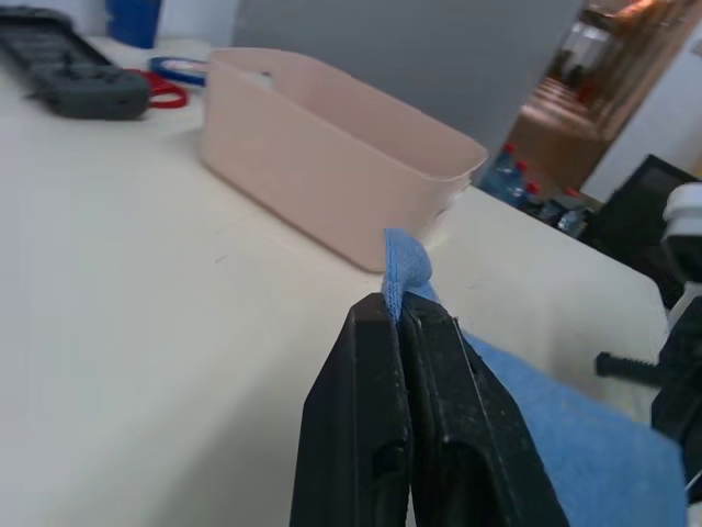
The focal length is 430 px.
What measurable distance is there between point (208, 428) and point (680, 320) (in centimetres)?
23.3

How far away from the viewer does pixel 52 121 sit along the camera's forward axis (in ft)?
1.33

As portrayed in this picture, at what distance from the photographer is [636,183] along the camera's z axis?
109.5 cm

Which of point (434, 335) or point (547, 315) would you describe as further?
point (547, 315)

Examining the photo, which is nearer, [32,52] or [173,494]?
[173,494]

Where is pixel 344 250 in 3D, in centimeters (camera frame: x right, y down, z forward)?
(-0.5, -0.9, 35.4)

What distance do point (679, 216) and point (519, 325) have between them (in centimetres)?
20.6

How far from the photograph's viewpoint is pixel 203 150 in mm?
396

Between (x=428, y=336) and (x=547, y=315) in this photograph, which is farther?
(x=547, y=315)

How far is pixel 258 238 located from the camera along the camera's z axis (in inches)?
14.06

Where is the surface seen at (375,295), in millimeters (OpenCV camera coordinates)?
(5, 7, 86)

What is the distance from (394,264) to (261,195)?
29.7 centimetres

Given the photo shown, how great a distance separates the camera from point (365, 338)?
0.232ft

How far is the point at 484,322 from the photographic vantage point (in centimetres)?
36.6

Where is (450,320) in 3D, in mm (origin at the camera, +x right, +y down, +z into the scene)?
(18, 10, 77)

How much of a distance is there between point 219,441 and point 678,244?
228mm

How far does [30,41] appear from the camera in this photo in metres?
0.45

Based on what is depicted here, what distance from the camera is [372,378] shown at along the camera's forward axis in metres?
0.06

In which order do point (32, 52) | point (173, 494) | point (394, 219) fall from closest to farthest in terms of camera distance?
point (173, 494) → point (394, 219) → point (32, 52)

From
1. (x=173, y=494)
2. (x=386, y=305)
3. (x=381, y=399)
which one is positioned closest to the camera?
(x=381, y=399)

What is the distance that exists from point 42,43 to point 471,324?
1.699ft

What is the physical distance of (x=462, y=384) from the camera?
63 mm
